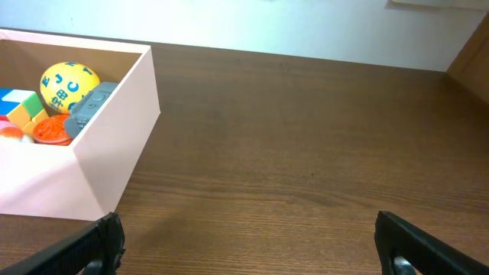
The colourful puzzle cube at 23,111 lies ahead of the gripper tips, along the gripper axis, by 19.7 centimeters.
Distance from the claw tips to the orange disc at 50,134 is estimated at 29.5 centimeters.
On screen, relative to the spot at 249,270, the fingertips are higher.
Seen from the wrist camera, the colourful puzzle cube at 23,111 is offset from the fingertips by 25.5 centimeters left.
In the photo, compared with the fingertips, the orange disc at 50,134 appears higher.
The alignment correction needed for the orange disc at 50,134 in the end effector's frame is 22.4 centimeters left and 4.4 centimeters down.
